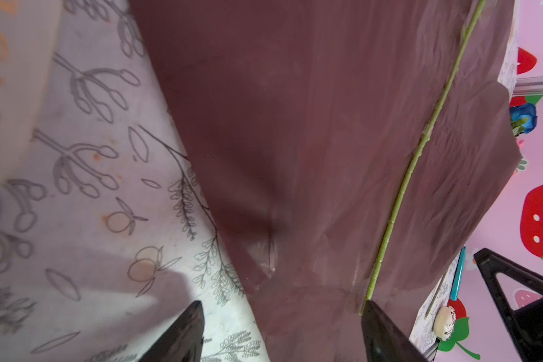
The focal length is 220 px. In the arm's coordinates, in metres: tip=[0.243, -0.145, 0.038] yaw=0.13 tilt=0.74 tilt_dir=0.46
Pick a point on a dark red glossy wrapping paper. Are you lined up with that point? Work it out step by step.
Dark red glossy wrapping paper: at (303, 69)
Going straight down, the gripper lands at: (243, 276)
Gap right in the image ≈ 0.035 m
Gap up in the image ≈ 0.097 m
Image right, in the arm's axes = (cos(yaw), sin(yaw)) = (cos(0.13), sin(0.13)) = (0.992, 0.130)
Image up, in the arm's axes = (-sin(yaw), cos(yaw)) = (-0.130, 0.992)
Move = gap right * image right + gap up * image up = 0.035 * (0.992, 0.130) + 0.097 * (-0.130, 0.992) = (0.022, 0.101) m
Target = tip + move = (0.243, -0.145) + (0.022, 0.101) = (0.265, -0.044) m
Distance to move = sqrt(0.022^2 + 0.101^2) = 0.103 m
Lined up (within 0.02 m)? 0.103 >= 0.02, so no
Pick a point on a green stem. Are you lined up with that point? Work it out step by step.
Green stem: at (407, 178)
Going straight down, the gripper lands at: (243, 276)
Gap right in the image ≈ 0.187 m
Gap up in the image ≈ 0.023 m
Image right, in the arm's axes = (cos(yaw), sin(yaw)) = (cos(0.13), sin(0.13)) = (0.992, 0.130)
Image up, in the arm's axes = (-sin(yaw), cos(yaw)) = (-0.130, 0.992)
Move = gap right * image right + gap up * image up = 0.187 * (0.992, 0.130) + 0.023 * (-0.130, 0.992) = (0.183, 0.047) m
Target = tip + move = (0.243, -0.145) + (0.183, 0.047) = (0.426, -0.098) m
Distance to move = sqrt(0.183^2 + 0.047^2) = 0.189 m
Lined up (within 0.02 m)? 0.189 >= 0.02, so no
